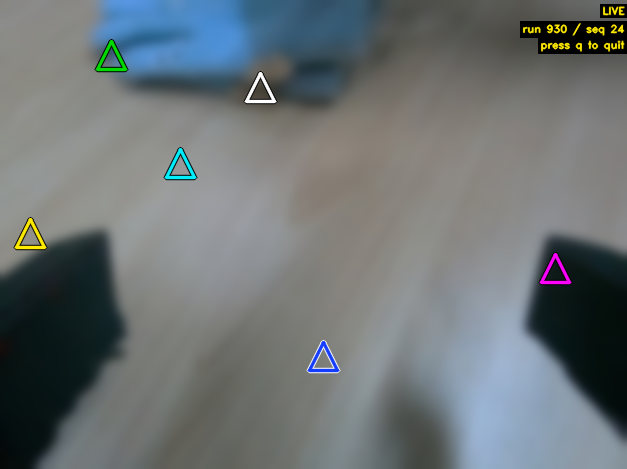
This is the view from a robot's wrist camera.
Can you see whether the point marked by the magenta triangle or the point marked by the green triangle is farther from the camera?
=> point marked by the green triangle
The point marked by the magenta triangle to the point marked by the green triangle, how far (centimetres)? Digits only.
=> 20.6
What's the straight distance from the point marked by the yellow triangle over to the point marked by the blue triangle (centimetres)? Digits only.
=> 10.7
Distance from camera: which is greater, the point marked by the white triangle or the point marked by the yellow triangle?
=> point marked by the white triangle
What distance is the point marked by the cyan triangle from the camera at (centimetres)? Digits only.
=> 16.2
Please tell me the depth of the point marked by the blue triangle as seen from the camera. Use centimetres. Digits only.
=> 12.3
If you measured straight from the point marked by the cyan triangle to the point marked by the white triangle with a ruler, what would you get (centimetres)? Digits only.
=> 4.8
